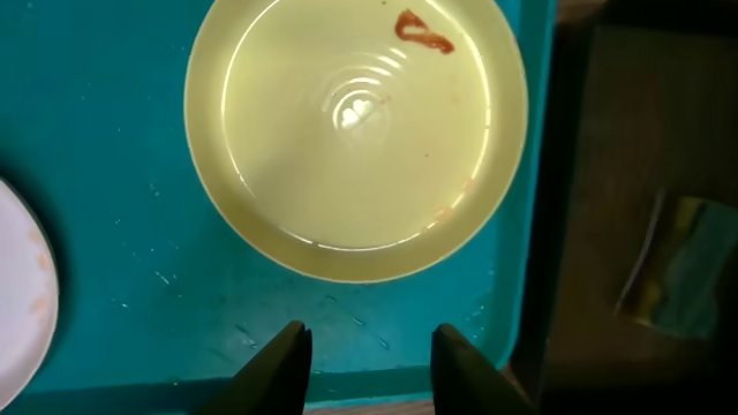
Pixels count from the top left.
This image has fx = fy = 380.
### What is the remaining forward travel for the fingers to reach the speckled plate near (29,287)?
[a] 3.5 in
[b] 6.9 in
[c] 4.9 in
[a]

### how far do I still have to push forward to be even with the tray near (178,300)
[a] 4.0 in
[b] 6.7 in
[a]

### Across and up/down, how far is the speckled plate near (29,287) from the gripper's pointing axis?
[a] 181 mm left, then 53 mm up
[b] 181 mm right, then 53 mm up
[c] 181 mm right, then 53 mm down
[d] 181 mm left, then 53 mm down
[d]

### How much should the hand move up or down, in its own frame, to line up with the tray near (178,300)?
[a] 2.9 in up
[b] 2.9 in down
[b]

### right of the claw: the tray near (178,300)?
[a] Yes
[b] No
[b]

